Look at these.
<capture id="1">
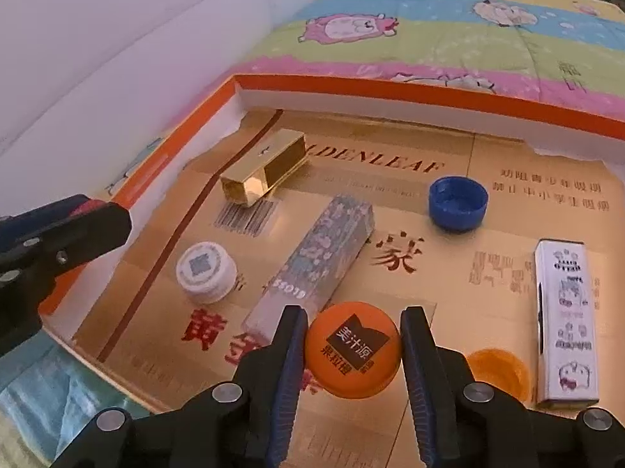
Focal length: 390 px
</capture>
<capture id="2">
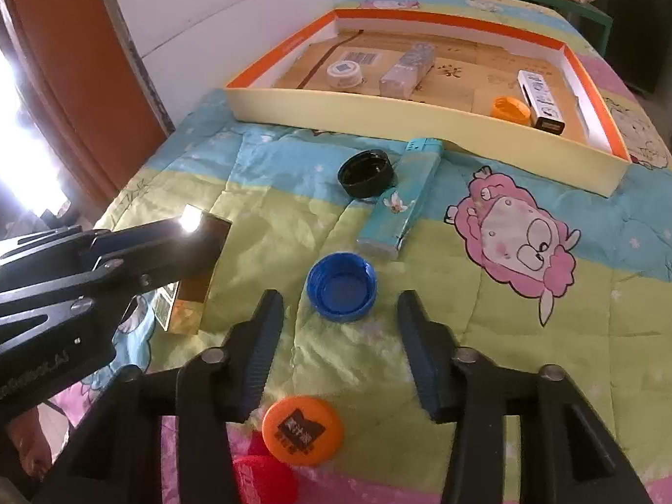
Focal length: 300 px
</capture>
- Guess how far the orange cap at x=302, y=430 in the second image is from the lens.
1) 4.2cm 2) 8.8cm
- 2
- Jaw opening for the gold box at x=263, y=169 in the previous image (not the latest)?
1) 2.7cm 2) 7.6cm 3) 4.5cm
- 1
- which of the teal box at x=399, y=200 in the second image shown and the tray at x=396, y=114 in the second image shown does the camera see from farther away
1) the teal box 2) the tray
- 2
